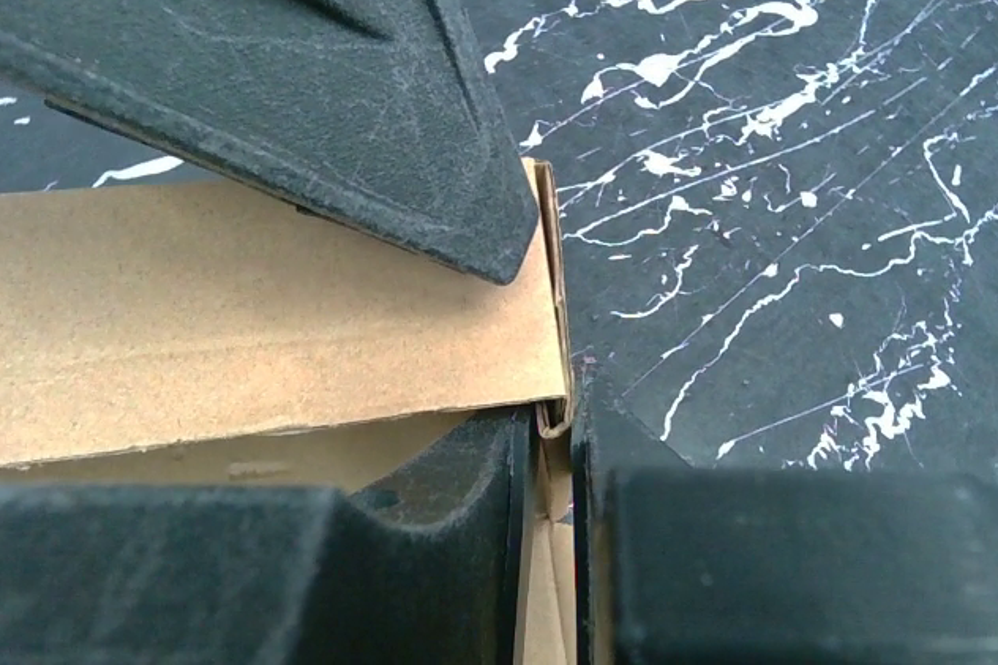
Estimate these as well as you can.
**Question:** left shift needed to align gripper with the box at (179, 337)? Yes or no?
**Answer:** Yes

